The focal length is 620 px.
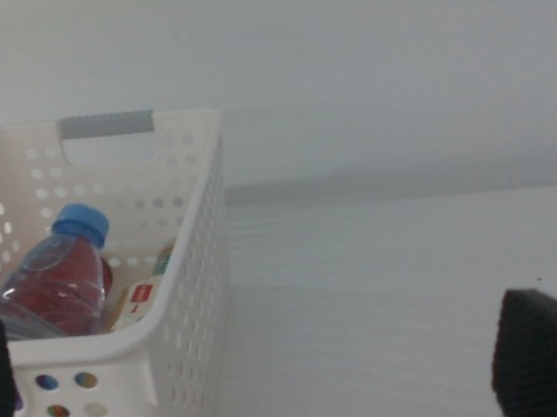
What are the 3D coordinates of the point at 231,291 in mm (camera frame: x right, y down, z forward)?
(-36, 64, 471)

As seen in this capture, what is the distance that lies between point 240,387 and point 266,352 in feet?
0.112

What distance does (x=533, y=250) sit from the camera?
1.605 feet

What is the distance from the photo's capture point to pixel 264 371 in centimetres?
39.6

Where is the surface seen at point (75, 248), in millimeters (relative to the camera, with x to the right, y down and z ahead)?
(-127, 25, 382)

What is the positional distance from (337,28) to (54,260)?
318mm

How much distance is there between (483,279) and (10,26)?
445mm

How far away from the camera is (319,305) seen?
0.449 metres

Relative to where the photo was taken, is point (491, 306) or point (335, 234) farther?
point (335, 234)

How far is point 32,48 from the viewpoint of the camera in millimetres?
542

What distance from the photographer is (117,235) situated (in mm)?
469

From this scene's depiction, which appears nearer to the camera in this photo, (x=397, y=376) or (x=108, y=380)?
(x=108, y=380)

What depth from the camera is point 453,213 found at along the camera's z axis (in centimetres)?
54.8

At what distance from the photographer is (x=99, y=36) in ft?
1.766

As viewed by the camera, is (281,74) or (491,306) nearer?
(491,306)

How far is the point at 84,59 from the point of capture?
1.798ft

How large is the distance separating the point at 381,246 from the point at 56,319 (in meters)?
0.273
